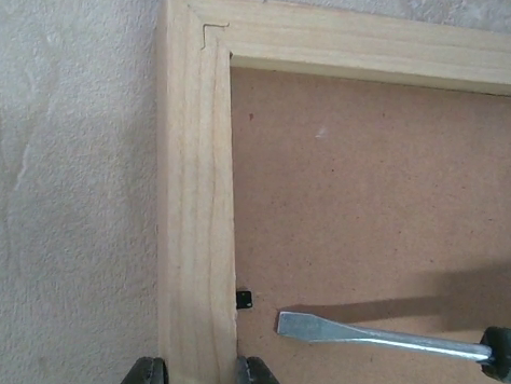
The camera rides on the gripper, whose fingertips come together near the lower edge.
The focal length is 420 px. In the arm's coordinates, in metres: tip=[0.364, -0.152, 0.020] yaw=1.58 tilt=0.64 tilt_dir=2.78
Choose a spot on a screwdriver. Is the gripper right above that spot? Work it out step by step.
Screwdriver: pixel (507, 353)
Going straight down, the gripper lands at: (201, 382)
Error right in the image ≈ 0.064 m
Error up in the image ≈ 0.006 m
Image right, in the arm's axes = (cos(yaw), sin(yaw)) = (cos(1.58), sin(1.58)) = (-0.009, 1.000)
Image up, in the arm's axes = (-sin(yaw), cos(yaw)) = (-1.000, -0.009)
Move = error right · image right + error up · image up = 0.064 · (-0.009, 1.000) + 0.006 · (-1.000, -0.009) = (-0.007, 0.064) m
New position = tip + move = (0.364, -0.152) + (-0.007, 0.064) = (0.357, -0.088) m
Distance to move = √((-0.007)² + 0.064²) = 0.064 m
Lined up (within 0.02 m)? 0.064 ≥ 0.02, so no
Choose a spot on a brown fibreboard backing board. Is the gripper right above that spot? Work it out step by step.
Brown fibreboard backing board: pixel (386, 199)
Going straight down, the gripper lands at: (201, 382)
Error right in the image ≈ 0.053 m
Error up in the image ≈ 0.046 m
Image right, in the arm's axes = (cos(yaw), sin(yaw)) = (cos(1.58), sin(1.58)) = (-0.009, 1.000)
Image up, in the arm's axes = (-sin(yaw), cos(yaw)) = (-1.000, -0.009)
Move = error right · image right + error up · image up = 0.053 · (-0.009, 1.000) + 0.046 · (-1.000, -0.009) = (-0.046, 0.053) m
New position = tip + move = (0.364, -0.152) + (-0.046, 0.053) = (0.318, -0.099) m
Distance to move = √((-0.046)² + 0.053²) = 0.070 m
Lined up (within 0.02 m)? 0.070 ≥ 0.02, so no
